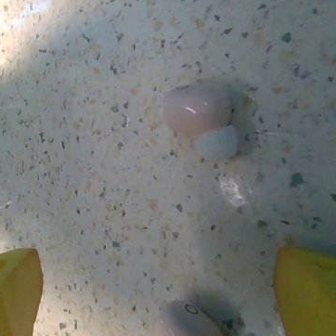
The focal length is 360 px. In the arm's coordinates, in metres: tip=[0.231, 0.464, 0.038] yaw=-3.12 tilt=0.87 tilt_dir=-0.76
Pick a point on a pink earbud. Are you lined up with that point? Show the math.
Pink earbud: pixel (198, 117)
Going straight down, the gripper lands at: (210, 249)
Error right in the image ≈ 0.006 m (measured in the arm's xy plane; from this camera angle, the point appears left of the landing spot)
Error up in the image ≈ 0.039 m
Image right, in the arm's axes = (cos(yaw), sin(yaw)) = (cos(-3.12), sin(-3.12)) = (-1.000, -0.022)
Image up, in the arm's axes = (-sin(yaw), cos(yaw)) = (0.022, -1.000)
Move = error right × image right + error up × image up = 0.006 × (-1.000, -0.022) + 0.039 × (0.022, -1.000) = (-0.005, -0.039) m
New position = tip + move = (0.231, 0.464) + (-0.005, -0.039) = (0.226, 0.425) m
Distance to move = √((-0.005)² + (-0.039)²) = 0.039 m
Lined up (within 0.02 m)? 0.039 ≥ 0.02, so no
